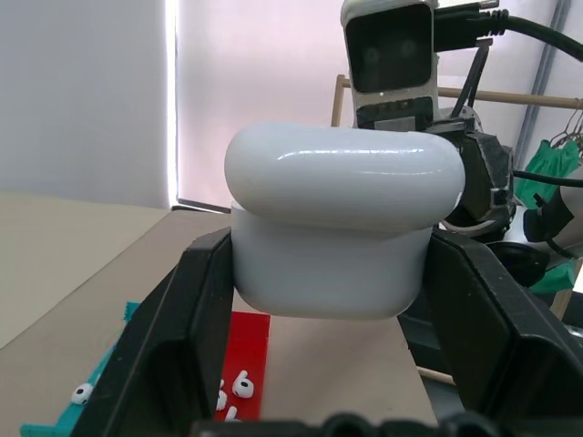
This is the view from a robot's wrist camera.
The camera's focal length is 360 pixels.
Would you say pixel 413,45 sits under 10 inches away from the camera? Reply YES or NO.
YES
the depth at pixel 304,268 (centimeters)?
Looks like 9.0 centimeters.
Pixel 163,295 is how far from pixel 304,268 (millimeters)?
About 35 millimeters, straight-line.
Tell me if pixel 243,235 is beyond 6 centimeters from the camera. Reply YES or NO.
YES
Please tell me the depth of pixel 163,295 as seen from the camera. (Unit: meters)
Maybe 0.069 meters.
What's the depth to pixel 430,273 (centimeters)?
Somewhere near 9.3 centimeters.
